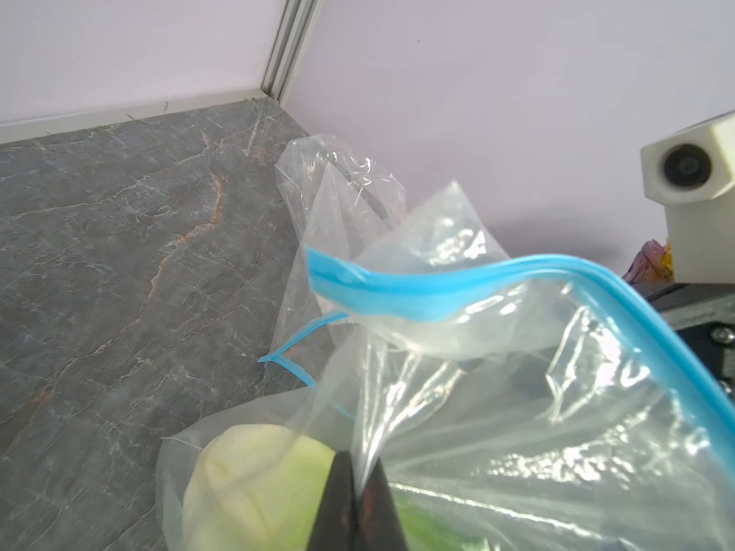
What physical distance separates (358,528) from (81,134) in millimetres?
436

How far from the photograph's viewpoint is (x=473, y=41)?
483 millimetres

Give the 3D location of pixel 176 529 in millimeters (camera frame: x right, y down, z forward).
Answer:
(-123, 153, 210)

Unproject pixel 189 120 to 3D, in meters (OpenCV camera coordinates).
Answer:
(-0.234, -0.191, 0.432)

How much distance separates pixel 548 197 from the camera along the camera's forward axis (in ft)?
1.738

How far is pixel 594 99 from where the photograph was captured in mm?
463

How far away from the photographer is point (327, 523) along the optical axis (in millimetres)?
67

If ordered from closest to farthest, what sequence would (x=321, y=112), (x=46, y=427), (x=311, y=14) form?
(x=46, y=427), (x=311, y=14), (x=321, y=112)

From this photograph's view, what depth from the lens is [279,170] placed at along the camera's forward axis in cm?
46.6

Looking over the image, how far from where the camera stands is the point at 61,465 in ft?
0.649

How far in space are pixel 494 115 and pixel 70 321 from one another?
55.1 cm

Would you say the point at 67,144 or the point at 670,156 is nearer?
the point at 670,156

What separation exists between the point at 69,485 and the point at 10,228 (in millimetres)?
194

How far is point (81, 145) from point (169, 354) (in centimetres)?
23.2

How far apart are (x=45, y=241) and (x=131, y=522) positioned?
21.4 cm

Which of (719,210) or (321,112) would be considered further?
(321,112)

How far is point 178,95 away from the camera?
18.10 inches

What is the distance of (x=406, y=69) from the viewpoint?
1.734 feet

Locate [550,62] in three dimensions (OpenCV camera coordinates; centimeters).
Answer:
(23.9, -26.3, 46.3)

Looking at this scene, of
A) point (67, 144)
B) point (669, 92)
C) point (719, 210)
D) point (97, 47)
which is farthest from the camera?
point (669, 92)

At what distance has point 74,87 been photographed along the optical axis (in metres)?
0.350

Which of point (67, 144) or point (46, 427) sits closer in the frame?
point (46, 427)

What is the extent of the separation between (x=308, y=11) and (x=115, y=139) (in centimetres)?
36.0
